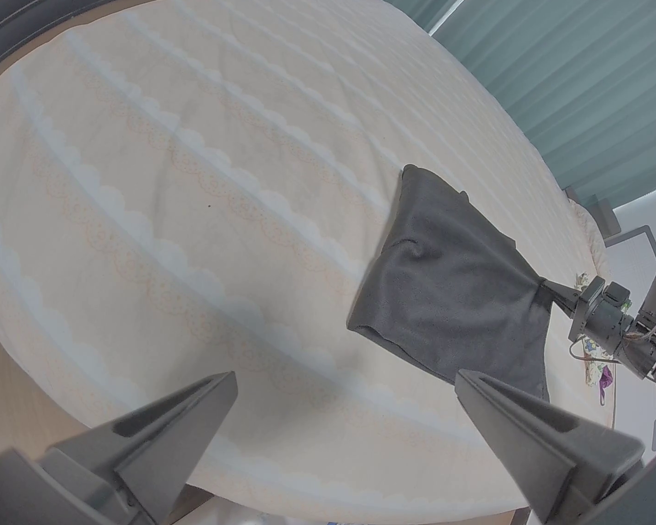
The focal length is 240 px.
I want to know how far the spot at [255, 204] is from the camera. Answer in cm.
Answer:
16.7 cm
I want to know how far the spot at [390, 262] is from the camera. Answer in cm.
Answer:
18.3 cm
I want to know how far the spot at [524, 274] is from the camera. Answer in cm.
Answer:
26.2 cm
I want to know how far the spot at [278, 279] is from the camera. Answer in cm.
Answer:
15.8 cm
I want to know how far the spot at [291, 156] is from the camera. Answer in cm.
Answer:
19.5 cm
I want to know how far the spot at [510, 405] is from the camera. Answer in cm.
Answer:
5.2 cm
